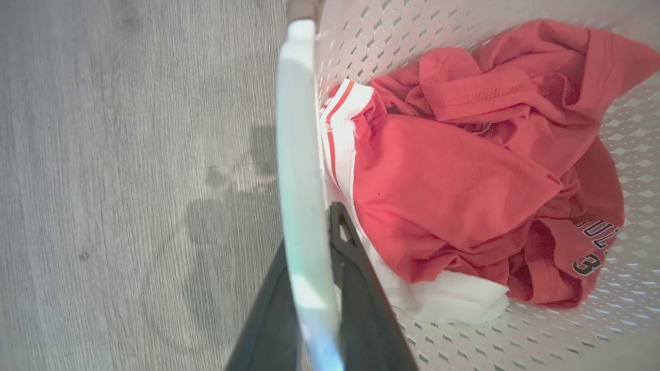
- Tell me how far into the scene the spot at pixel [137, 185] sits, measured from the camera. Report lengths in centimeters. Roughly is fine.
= 26
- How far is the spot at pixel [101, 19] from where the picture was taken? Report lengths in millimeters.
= 258
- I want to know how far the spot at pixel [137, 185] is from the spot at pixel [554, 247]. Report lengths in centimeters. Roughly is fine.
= 38
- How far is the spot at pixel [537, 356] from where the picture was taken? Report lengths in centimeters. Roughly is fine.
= 15
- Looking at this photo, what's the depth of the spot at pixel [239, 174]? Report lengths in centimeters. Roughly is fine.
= 28
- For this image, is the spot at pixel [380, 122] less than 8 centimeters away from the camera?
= No.
